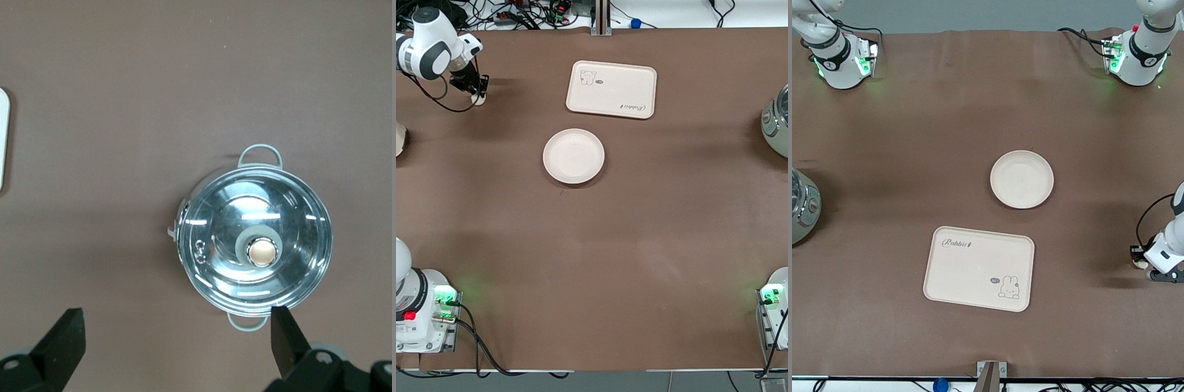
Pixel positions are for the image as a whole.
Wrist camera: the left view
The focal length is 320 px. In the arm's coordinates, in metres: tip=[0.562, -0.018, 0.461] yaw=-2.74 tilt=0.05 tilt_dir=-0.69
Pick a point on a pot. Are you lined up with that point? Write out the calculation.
Pot: pixel (256, 249)
Where the gripper would land: (195, 218)
Offset right in the picture ≈ 0.087 m
Offset up in the picture ≈ -0.035 m
Picture right, in the arm's axes = (cos(yaw), sin(yaw)) = (cos(-2.74), sin(-2.74)) = (-0.920, -0.391)
Picture up, in the arm's axes = (-sin(yaw), cos(yaw)) = (0.391, -0.920)
Move = offset right × picture right + offset up × picture up = 0.087 × (-0.920, -0.391) + (-0.035) × (0.391, -0.920) = (-0.094, -0.002) m
Target = tip + move = (0.562, -0.018) + (-0.094, -0.002) = (0.468, -0.020) m
Length of the move = √((-0.094)² + (-0.002)²) = 0.094 m
Lined up (within 0.02 m)? 0.094 ≥ 0.02, so no
